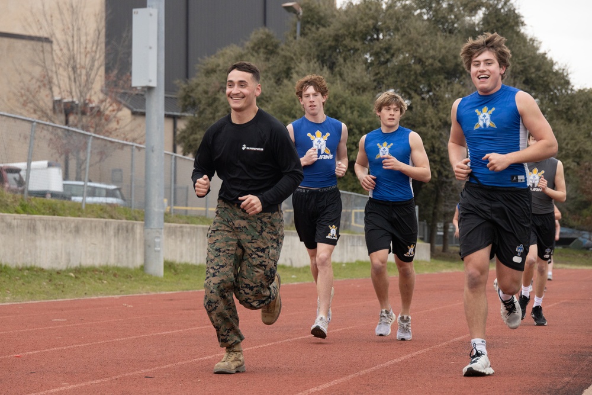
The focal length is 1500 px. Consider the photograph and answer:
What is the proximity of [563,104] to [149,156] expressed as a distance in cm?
4745

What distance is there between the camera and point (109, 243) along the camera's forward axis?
30.1 m

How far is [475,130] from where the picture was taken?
10551mm

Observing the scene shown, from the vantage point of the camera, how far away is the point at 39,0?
65.0 metres

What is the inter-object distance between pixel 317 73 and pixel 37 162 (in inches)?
1559

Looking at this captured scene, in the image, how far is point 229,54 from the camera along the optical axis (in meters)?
78.8

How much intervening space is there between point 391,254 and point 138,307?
116ft

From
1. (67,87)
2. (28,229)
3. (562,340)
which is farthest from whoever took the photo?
(67,87)

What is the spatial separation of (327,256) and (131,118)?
5772 centimetres

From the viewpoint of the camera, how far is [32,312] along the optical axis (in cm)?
1887

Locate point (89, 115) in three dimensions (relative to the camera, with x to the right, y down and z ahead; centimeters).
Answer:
(-825, -328, 5979)

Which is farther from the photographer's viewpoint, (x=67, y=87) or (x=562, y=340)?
(x=67, y=87)

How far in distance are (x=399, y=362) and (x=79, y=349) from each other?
2.97 metres

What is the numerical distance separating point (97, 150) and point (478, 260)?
2254 centimetres

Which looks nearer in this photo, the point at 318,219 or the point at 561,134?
the point at 318,219

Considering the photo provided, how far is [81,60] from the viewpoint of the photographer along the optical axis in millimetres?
59572

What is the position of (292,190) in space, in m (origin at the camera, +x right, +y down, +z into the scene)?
(-0.03, -0.05, 10.55)

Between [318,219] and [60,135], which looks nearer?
[318,219]

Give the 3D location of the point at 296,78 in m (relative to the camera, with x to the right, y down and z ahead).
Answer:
(0.04, -5.48, 68.96)

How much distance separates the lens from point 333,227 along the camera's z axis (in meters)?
14.5

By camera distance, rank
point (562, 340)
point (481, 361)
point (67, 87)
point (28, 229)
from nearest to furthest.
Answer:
1. point (481, 361)
2. point (562, 340)
3. point (28, 229)
4. point (67, 87)

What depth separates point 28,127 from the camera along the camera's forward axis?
2823 cm

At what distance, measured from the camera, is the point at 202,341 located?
1383cm
